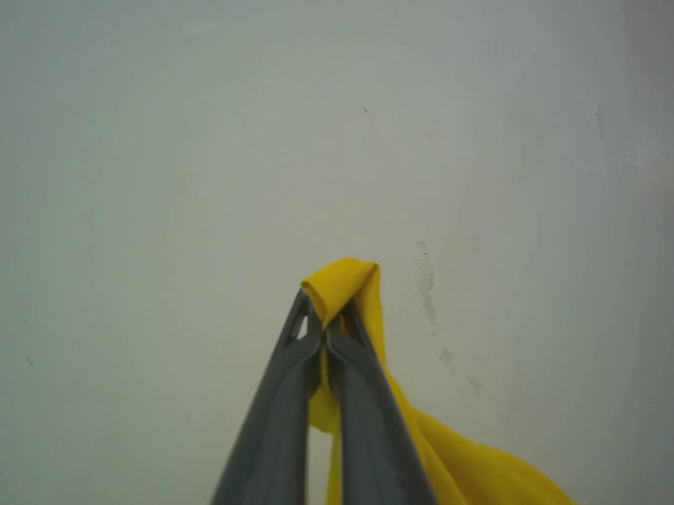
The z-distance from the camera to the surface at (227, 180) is 318 mm.
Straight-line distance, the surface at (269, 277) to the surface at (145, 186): 137 mm.
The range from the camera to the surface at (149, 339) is 301 mm.
